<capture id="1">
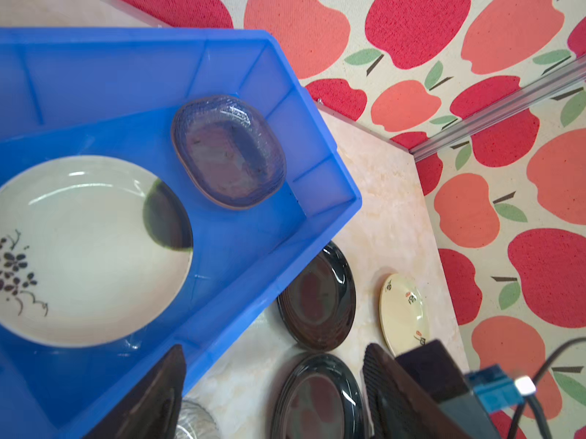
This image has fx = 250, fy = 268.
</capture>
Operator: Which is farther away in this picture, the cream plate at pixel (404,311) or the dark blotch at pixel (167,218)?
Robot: The cream plate.
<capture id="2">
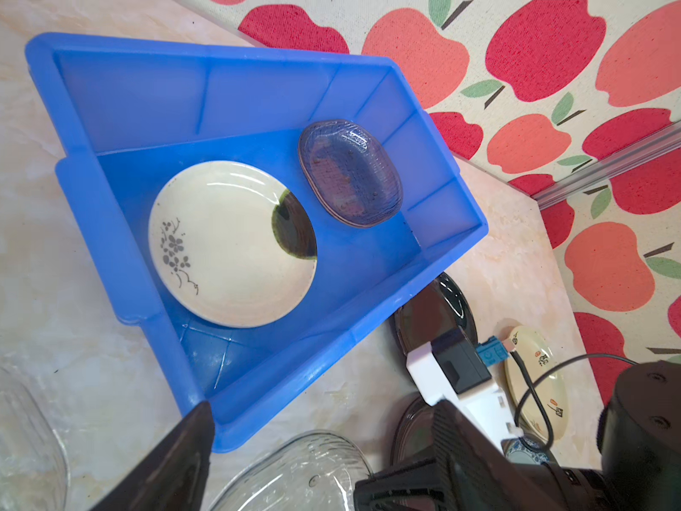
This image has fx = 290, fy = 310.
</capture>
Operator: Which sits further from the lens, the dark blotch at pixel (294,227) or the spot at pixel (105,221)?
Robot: The dark blotch at pixel (294,227).
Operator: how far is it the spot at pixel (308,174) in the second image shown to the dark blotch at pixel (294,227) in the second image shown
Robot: 63 millimeters.
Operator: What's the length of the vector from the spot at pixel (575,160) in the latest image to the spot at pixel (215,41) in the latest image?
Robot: 778 millimeters.
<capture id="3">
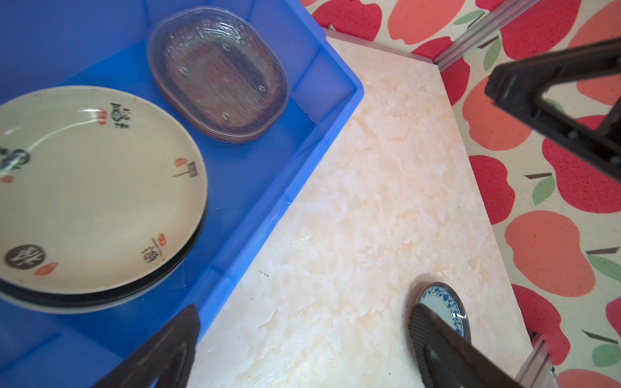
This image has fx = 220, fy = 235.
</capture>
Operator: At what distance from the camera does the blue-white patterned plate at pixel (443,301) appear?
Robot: 392 millimeters.
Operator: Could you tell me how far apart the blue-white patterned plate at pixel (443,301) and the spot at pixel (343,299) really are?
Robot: 221 millimeters.
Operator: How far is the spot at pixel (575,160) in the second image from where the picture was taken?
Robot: 687 millimeters.
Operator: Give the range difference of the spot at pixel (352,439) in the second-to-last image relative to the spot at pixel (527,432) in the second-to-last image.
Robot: -138 millimeters.
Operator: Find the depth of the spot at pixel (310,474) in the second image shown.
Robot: 250 millimeters.
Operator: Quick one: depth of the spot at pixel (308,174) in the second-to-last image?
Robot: 323 millimeters.
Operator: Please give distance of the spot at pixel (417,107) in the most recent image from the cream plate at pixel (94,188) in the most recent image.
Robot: 579 millimeters.
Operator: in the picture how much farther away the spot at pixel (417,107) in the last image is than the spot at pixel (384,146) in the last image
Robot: 88 millimeters.
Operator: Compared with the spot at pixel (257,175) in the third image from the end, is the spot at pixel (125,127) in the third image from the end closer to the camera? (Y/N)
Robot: Y.
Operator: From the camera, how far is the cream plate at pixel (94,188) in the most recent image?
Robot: 192 millimeters.
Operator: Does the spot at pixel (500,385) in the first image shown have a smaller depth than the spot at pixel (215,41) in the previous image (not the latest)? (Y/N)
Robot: Y.
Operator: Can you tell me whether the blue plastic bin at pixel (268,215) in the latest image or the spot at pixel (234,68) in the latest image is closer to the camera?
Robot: The blue plastic bin at pixel (268,215) in the latest image.
